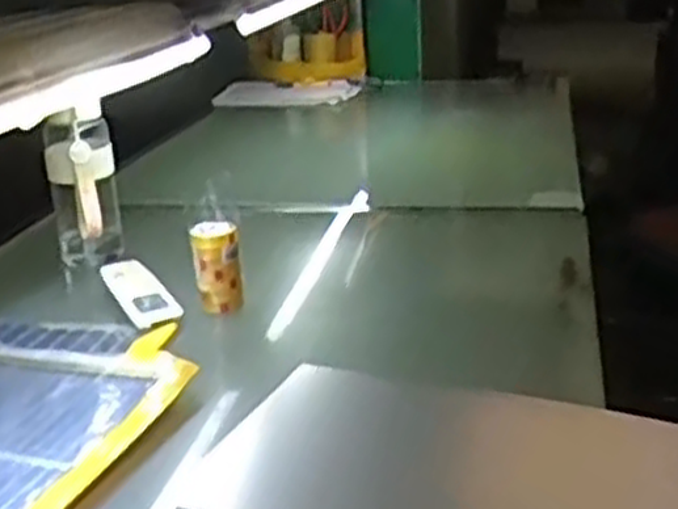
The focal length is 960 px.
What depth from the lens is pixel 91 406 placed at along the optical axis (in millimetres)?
855

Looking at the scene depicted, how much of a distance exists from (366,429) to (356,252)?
736mm

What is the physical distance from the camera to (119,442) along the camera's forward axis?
812 millimetres

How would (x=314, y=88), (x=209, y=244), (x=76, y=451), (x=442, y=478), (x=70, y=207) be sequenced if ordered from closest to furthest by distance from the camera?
1. (x=76, y=451)
2. (x=442, y=478)
3. (x=209, y=244)
4. (x=70, y=207)
5. (x=314, y=88)

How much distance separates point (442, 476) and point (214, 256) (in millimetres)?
355

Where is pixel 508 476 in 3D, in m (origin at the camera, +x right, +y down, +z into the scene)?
(0.155, 0.204, 0.879)

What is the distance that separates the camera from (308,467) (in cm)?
96.4

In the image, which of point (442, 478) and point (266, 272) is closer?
point (442, 478)

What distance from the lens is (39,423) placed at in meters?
0.840

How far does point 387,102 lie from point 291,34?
0.354 meters

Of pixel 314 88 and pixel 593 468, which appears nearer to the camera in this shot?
pixel 593 468

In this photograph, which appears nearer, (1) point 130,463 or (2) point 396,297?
(1) point 130,463

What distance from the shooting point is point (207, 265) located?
1080 millimetres

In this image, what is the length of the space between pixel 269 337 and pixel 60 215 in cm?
57.0

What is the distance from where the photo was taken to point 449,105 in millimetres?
2901

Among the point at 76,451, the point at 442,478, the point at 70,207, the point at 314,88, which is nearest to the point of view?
the point at 76,451

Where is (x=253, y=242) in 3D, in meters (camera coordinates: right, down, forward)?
(-0.146, -0.021, 1.647)

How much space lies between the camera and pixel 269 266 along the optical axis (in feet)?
5.510

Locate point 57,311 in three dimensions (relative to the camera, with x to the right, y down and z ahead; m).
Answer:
(-0.376, 0.076, 1.285)

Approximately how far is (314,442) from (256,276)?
76.7cm

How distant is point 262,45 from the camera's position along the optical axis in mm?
2810

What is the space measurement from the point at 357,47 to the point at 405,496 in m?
2.116

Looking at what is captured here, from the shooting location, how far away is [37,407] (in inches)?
34.15
